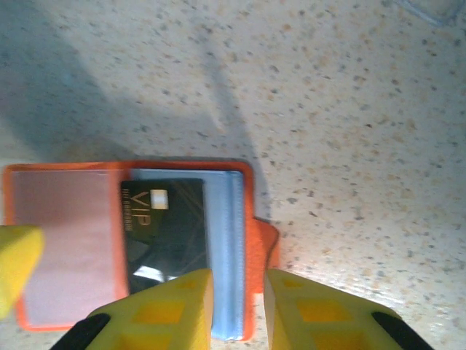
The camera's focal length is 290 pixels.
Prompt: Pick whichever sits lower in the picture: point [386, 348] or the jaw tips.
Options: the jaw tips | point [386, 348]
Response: point [386, 348]

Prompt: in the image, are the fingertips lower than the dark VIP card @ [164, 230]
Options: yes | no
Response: yes

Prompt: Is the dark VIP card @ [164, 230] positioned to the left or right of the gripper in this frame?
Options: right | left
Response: left

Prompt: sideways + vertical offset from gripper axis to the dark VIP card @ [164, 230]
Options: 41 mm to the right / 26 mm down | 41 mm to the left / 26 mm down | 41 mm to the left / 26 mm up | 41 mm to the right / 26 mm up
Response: 41 mm to the left / 26 mm down

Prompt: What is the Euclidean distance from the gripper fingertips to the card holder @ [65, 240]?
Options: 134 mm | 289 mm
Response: 134 mm

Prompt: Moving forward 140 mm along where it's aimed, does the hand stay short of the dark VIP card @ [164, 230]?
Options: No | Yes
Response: No

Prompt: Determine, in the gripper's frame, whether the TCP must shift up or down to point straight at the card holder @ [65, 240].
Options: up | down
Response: down

